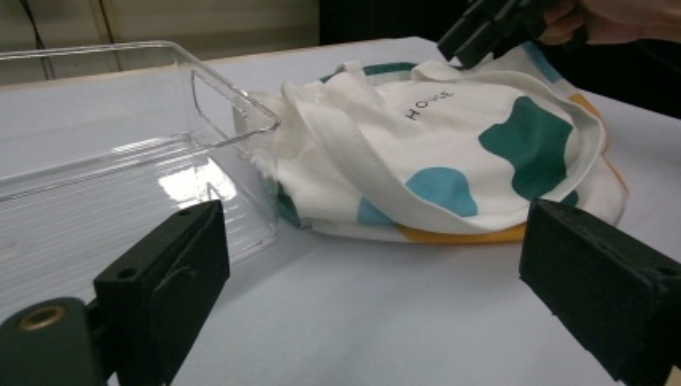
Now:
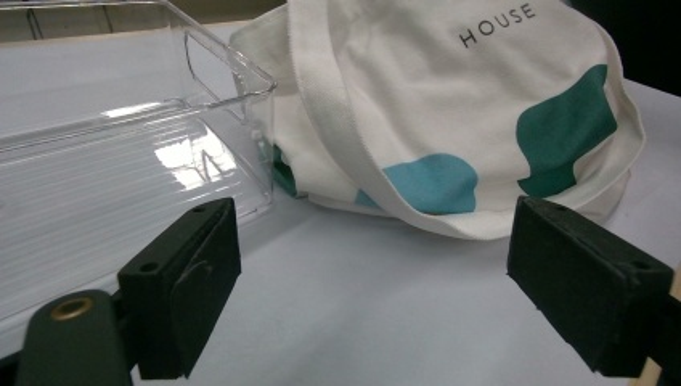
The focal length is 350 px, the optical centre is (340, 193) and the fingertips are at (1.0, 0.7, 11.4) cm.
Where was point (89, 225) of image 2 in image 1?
[97, 261]
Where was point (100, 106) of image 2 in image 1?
[108, 143]
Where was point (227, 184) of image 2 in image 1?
[232, 216]
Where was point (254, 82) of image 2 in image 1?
[259, 120]
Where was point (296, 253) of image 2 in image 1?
[301, 281]
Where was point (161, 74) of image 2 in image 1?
[168, 110]
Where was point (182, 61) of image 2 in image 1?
[188, 98]
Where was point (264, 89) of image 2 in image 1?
[268, 126]
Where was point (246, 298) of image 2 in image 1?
[251, 330]
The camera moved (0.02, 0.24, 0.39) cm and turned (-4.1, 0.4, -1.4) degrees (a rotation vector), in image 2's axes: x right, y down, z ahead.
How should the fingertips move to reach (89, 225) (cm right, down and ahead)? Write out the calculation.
In image 1: (97, 261)
Lens distortion: small
Without the rotation = (97, 261) rotated by (4.1, -0.4, 1.4) degrees = (95, 230)
Parallax in x = 95 − 89 = 6 px, too small to triangulate
Depth ≈ 16.8 cm
Right of the camera ≈ -12.2 cm
Down from the camera ≈ 1.6 cm
From the fingertips = (right, down, depth) − fingertips = (-12.2, 1.6, 16.8) − (1.0, 0.7, 11.4) = (-13.2, 0.9, 5.4) cm
Between the fingers? no
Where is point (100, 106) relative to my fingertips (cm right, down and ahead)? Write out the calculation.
In image 1: (108, 143)
Lens distortion: small
Without the rotation = (108, 143) rotated by (4.1, -0.4, 1.4) degrees = (103, 111)
Parallax in y = 111 − 106 = 5 px, too small to triangulate
Depth ≈ 27.2 cm
Right of the camera ≈ -18.9 cm
Down from the camera ≈ -6.8 cm
From the fingertips = (right, down, depth) − fingertips = (-18.9, -6.8, 27.2) − (1.0, 0.7, 11.4) = (-19.9, -7.5, 15.8) cm
Between the fingers? no
